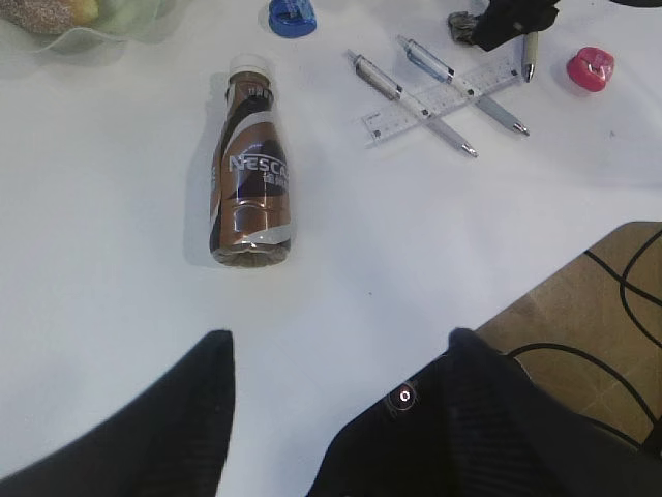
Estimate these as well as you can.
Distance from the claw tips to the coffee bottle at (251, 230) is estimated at 234 mm.
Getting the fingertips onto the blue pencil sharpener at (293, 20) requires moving 39 mm left, 84 mm up and 382 mm forward.
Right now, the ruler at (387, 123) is 349 mm from the gripper tips.
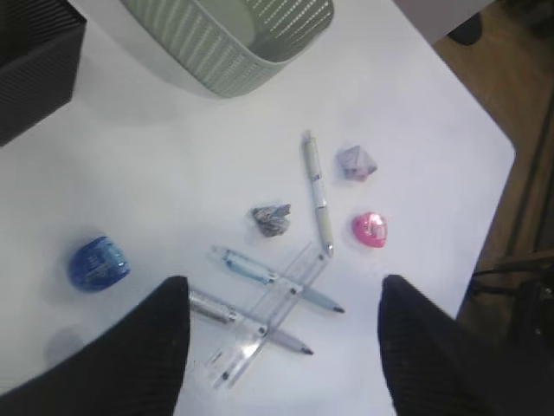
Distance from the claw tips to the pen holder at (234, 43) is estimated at 291 mm.
